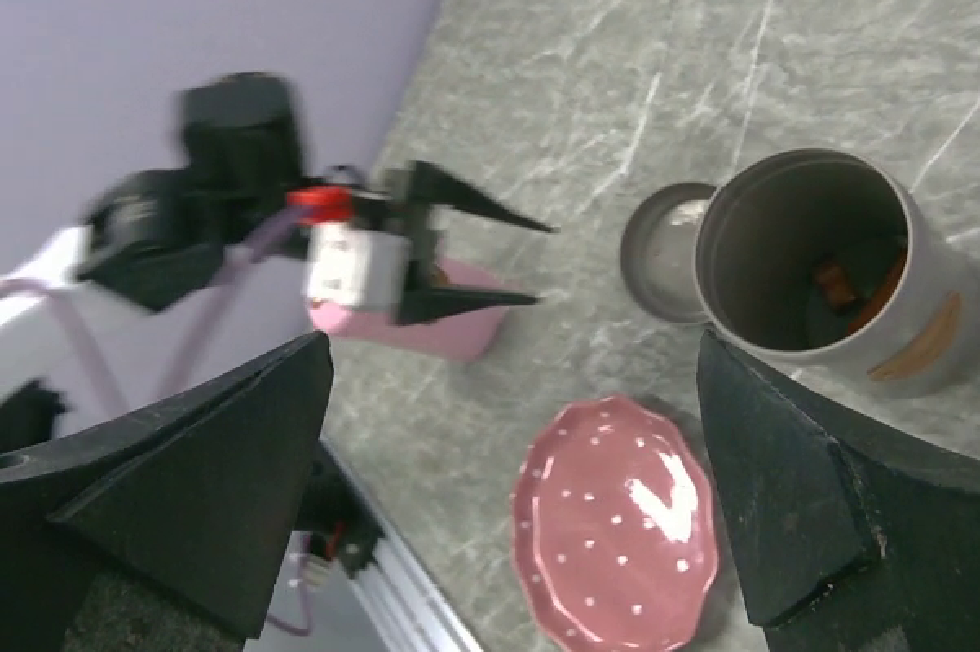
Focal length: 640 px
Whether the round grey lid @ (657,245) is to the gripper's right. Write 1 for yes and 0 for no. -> 1
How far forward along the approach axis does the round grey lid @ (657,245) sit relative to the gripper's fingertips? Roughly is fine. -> 0.29 m forward.
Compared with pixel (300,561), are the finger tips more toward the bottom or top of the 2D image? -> Top.
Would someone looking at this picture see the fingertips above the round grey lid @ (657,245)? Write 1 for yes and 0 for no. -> 0.
